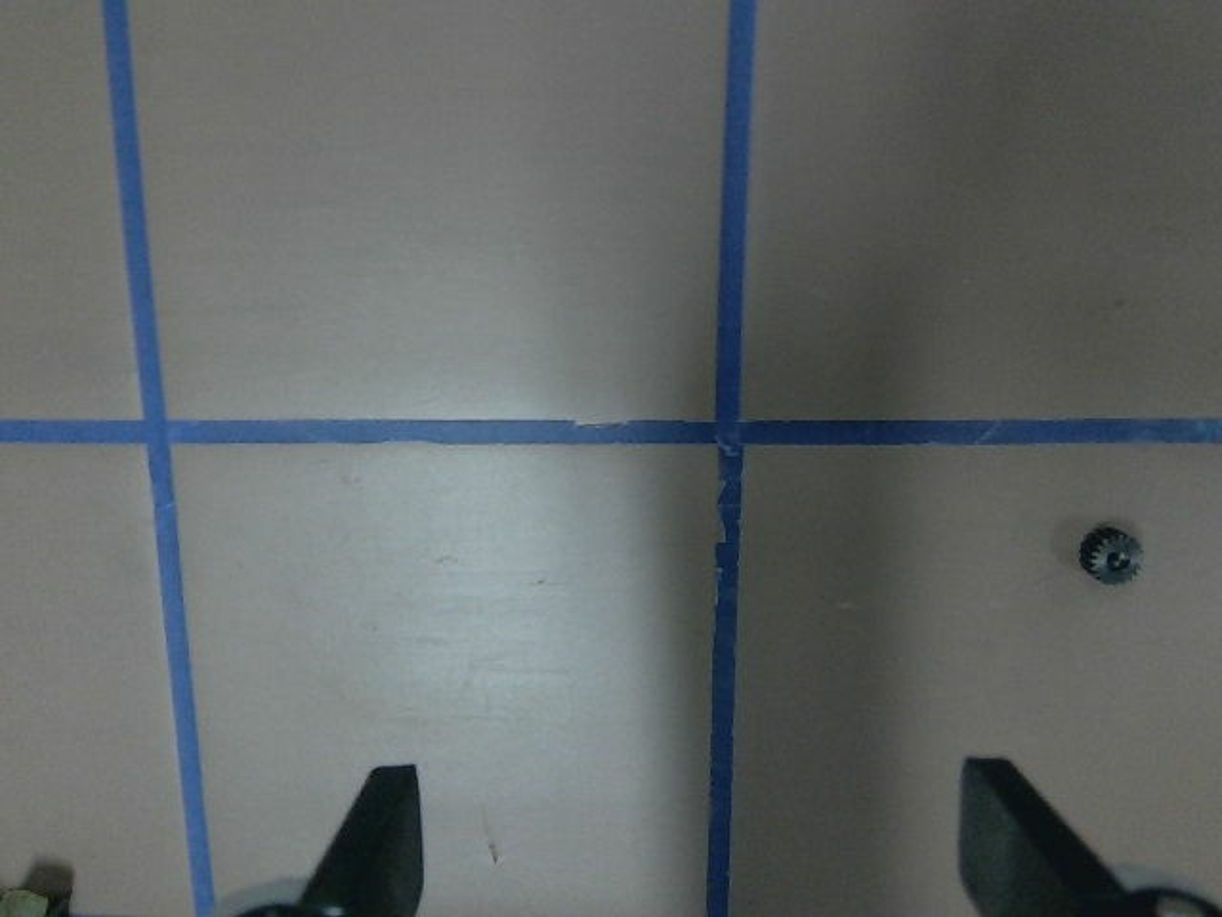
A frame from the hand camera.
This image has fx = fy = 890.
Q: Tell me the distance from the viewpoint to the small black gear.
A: around 36.1 cm
